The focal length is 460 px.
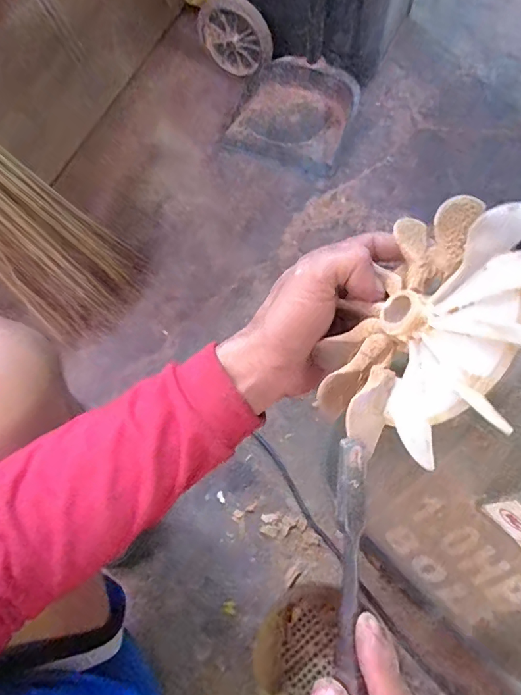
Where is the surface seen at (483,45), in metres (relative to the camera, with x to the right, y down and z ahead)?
(0.537, -0.727, 1.095)

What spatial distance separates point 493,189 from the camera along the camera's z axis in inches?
36.07

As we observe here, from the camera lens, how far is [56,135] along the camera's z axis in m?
1.00

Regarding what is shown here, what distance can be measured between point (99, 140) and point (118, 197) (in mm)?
167

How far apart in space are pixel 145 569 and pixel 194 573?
0.07 m

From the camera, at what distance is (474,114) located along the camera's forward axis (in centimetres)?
100.8

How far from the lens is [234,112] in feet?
3.38

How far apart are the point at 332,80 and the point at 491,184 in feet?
1.35

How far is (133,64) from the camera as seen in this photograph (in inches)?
42.34

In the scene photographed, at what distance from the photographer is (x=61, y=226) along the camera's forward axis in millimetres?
814

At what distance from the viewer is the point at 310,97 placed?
1.03 metres

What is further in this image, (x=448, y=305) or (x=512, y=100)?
(x=512, y=100)

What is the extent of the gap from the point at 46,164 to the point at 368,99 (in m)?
0.73

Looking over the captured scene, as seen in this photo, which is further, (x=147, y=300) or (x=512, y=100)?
(x=512, y=100)

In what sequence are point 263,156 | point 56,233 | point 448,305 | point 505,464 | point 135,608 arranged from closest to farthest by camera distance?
point 448,305
point 505,464
point 135,608
point 56,233
point 263,156

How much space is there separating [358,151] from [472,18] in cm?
54.0

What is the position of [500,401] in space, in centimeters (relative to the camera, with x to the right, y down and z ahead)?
(16.8, 3.7, 31.8)

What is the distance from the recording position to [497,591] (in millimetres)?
328

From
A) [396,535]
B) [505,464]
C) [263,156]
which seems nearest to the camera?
[505,464]

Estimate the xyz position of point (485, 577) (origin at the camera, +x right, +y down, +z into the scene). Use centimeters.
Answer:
(16.3, 16.7, 33.0)

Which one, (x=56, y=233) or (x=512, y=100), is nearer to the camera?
(x=56, y=233)

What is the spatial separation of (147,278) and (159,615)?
0.57m

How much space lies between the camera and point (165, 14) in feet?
3.73
